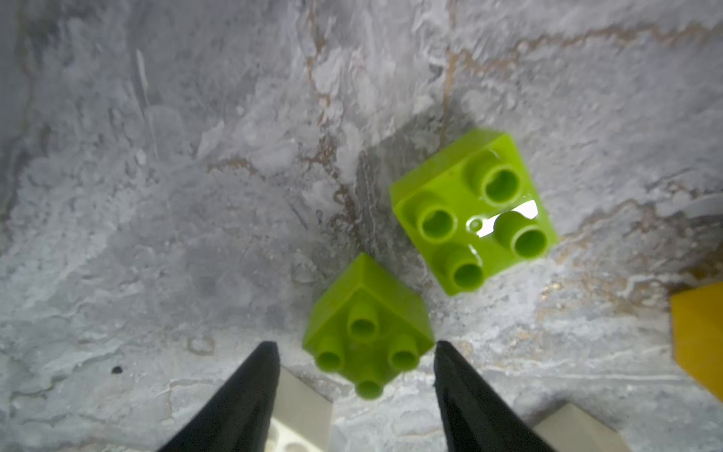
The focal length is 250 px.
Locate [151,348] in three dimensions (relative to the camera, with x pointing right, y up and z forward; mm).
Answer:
(-95, -57, 117)

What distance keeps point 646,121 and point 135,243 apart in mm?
172

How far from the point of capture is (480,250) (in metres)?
0.067

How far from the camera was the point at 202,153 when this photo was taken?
84mm

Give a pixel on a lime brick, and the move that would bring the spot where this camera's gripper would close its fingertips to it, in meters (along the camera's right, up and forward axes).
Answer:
(473, 211), offset (0.029, 0.052, -0.031)

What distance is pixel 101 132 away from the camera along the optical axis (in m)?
0.084

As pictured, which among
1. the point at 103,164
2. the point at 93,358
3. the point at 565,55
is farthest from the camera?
the point at 93,358

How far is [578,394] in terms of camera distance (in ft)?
0.352

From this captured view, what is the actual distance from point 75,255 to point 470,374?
153mm

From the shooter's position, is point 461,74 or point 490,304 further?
point 490,304

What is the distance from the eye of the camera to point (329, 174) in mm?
83

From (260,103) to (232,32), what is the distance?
0.018 metres

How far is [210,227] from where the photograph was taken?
93 millimetres

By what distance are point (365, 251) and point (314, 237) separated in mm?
19

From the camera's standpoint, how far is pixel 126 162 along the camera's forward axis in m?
0.087

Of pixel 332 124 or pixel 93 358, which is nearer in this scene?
pixel 332 124

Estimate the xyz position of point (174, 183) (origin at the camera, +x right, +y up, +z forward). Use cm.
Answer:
(-6.3, 1.1, 8.8)

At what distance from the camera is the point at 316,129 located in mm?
78
